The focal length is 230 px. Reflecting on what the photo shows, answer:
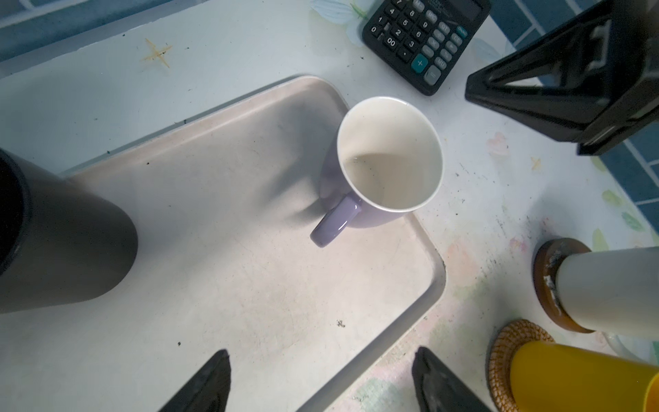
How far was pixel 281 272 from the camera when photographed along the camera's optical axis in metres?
0.220

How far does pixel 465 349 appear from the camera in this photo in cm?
25.6

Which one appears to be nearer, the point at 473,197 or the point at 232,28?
the point at 232,28

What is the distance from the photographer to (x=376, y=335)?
0.764ft

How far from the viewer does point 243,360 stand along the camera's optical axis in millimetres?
199

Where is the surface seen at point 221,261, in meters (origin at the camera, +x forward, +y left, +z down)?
(0.209, 0.090, 0.032)

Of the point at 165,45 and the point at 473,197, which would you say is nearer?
the point at 165,45

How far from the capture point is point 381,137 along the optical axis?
21.7cm

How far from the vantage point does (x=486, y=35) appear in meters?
0.363

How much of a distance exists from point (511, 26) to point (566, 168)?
239 millimetres

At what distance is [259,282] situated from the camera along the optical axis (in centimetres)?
21.3

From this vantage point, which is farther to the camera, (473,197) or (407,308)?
(473,197)

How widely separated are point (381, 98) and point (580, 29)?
0.118 meters

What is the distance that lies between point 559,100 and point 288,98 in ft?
0.731

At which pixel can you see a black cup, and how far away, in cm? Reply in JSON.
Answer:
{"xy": [53, 232], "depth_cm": 11.7}

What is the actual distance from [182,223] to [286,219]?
0.092 meters

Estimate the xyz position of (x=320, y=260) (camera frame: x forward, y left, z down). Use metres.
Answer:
(0.231, 0.001, 0.035)

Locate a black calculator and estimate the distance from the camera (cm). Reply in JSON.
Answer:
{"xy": [424, 39], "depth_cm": 29.4}

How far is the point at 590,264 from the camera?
26.2 cm
